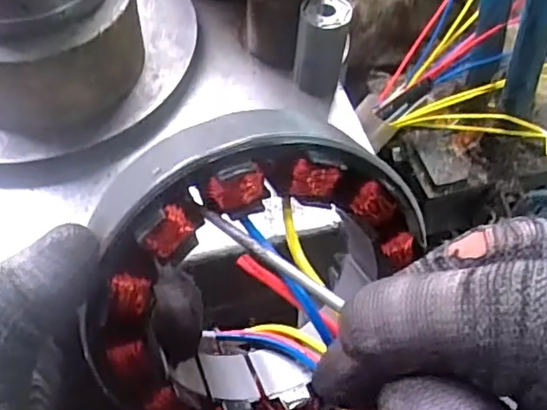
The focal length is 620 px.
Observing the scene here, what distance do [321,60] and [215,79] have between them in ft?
0.291

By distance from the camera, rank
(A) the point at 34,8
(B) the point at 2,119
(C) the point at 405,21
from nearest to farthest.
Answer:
(A) the point at 34,8 → (B) the point at 2,119 → (C) the point at 405,21

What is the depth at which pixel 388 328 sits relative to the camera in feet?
0.387

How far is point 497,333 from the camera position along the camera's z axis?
10.6 centimetres

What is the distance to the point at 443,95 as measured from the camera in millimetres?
608

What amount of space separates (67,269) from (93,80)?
28.1cm

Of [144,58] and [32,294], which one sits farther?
[144,58]

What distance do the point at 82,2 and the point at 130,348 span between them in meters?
0.287

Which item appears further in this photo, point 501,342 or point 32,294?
point 32,294

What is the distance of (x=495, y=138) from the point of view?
55.6 cm

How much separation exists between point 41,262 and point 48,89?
0.270 meters

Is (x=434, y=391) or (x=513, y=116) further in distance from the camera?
(x=513, y=116)

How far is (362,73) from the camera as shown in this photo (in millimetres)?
670

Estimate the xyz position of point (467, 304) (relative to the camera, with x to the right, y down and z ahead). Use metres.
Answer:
(0.035, 0.018, 0.112)

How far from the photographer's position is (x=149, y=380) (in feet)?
0.653

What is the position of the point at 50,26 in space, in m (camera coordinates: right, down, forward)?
(-0.146, -0.117, 0.400)

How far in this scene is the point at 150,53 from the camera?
489mm

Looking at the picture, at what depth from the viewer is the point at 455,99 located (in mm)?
582

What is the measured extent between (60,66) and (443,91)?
0.373 metres

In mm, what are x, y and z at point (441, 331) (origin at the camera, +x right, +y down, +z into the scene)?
(30, 23, 112)

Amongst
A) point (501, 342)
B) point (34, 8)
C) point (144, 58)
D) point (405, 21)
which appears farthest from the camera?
point (405, 21)

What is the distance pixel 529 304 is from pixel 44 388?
0.149m

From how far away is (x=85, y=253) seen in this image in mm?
174
